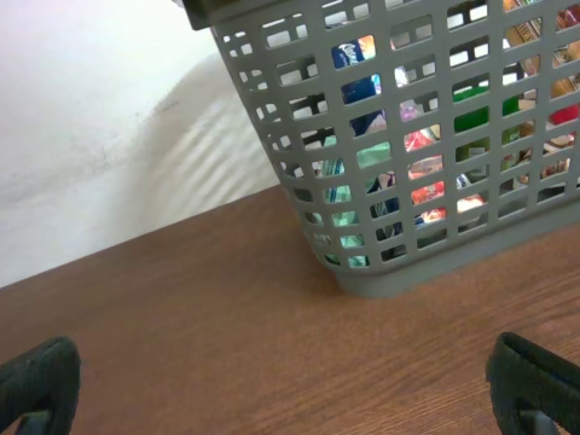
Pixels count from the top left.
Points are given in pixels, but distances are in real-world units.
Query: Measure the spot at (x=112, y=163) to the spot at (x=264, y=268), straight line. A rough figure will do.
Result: 293 mm
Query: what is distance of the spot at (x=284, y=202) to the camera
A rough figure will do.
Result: 577 mm
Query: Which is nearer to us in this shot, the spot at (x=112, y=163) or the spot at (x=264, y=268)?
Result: the spot at (x=264, y=268)
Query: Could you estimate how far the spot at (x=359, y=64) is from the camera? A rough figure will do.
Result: 229 mm
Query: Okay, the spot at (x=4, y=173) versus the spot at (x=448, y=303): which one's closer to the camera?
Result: the spot at (x=448, y=303)
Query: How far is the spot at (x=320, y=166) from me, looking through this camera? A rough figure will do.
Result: 277 mm
